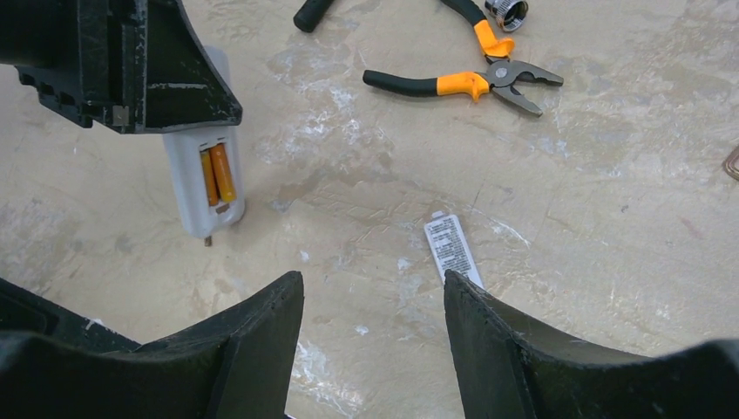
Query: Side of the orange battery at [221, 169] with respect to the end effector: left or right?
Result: left
